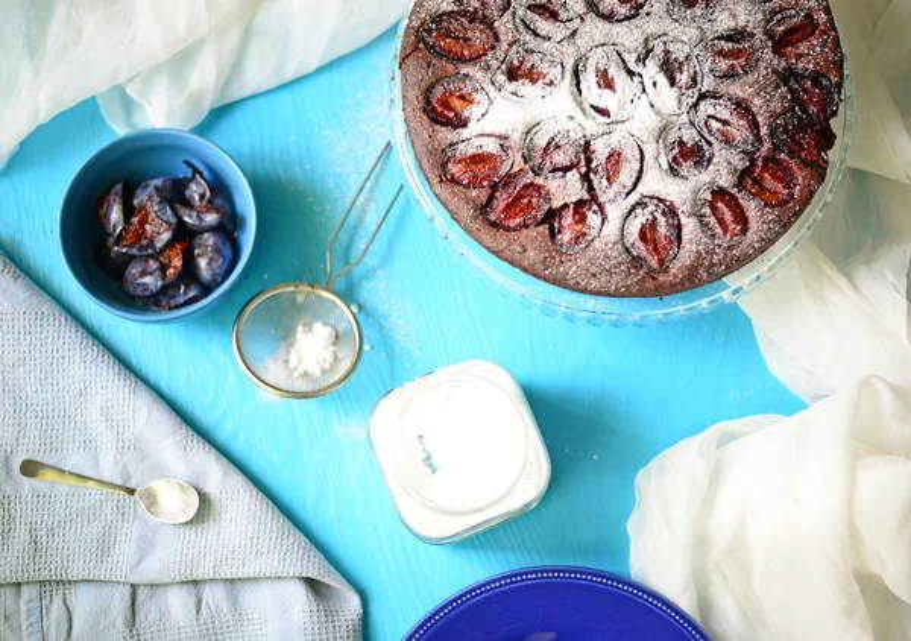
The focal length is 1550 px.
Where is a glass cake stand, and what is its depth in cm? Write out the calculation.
Pixel: (620, 307)
Endpoints: (442, 234), (793, 252)
Size in the image = sqrt((793 - 442)**2 + (252 - 234)**2) = 351 px
Actual size ~ 20.4 cm
Distance = focal length * actual size / size in the image = 1550 * 20.4 / 351 = 90.1 cm
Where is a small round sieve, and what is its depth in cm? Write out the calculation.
Pixel: (298, 313)
Endpoints: (264, 389), (389, 146)
Size in the image = sqrt((389 - 264)**2 + (389 - 146)**2) = 273 px
Actual size ~ 17.1 cm
Distance = focal length * actual size / size in the image = 1550 * 17.1 / 273 = 97.1 cm
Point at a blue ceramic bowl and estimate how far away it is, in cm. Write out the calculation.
Pixel: (137, 170)
Endpoints: (67, 266), (228, 155)
Size in the image = sqrt((228 - 67)**2 + (266 - 155)**2) = 196 px
Actual size ~ 12.0 cm
Distance = focal length * actual size / size in the image = 1550 * 12.0 / 196 = 94.9 cm
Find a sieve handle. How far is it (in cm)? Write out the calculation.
Pixel: (345, 219)
Endpoints: (330, 289), (390, 145)
Size in the image = sqrt((390 - 330)**2 + (289 - 145)**2) = 156 px
Actual size ~ 9.8 cm
Distance = focal length * actual size / size in the image = 1550 * 9.8 / 156 = 97.4 cm
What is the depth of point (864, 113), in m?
0.931
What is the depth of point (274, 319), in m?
0.975
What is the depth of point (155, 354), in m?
0.972
